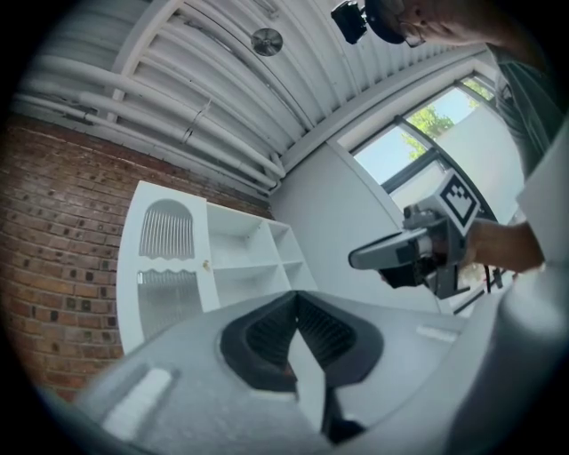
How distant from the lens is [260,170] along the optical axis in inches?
61.60

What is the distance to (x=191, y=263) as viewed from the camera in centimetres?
37.7

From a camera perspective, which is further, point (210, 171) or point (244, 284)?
point (210, 171)

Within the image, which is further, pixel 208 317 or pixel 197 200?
pixel 197 200

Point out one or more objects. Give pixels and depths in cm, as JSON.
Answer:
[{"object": "door", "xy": [167, 267], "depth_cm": 30.8}]

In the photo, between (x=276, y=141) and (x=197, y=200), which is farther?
(x=276, y=141)

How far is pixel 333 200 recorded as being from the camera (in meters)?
1.249

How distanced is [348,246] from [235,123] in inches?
62.52

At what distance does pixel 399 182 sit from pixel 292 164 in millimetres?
1206

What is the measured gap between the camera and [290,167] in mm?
1549

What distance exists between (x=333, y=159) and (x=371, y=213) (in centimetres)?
70.5

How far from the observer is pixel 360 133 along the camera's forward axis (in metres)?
1.300

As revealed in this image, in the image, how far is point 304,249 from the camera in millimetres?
1335

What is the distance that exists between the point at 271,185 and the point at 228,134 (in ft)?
2.252

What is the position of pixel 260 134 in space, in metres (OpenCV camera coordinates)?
(-0.321, -0.981, 1.261)

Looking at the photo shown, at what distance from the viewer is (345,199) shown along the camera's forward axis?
46.65 inches

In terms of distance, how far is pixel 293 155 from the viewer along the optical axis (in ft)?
4.834

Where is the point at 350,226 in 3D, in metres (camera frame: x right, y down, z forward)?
(0.533, 0.003, 1.121)
